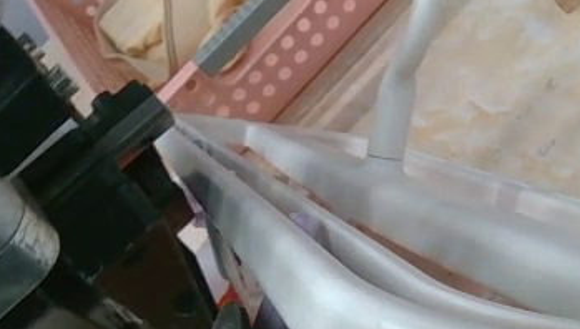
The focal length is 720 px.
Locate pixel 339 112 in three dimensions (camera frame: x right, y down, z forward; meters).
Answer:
(0.032, -0.032, 0.452)

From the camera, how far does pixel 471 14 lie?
431 mm

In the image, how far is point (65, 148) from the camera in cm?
16.1

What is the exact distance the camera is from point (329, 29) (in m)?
0.46

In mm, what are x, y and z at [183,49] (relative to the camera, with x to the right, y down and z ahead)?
(-74, -81, 518)

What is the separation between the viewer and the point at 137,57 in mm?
580

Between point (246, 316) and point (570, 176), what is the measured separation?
25.5 centimetres

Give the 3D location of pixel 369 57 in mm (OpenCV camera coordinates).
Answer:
(51, -67, 462)

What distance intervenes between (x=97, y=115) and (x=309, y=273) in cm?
8.3

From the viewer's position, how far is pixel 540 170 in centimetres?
35.1

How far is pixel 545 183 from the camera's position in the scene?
34.6 centimetres

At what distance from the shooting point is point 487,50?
1.342 feet

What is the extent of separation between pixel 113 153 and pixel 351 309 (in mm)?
85

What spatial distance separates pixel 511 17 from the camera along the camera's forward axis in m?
0.41

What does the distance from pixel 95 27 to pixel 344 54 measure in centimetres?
23.5

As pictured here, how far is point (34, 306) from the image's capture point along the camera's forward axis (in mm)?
154
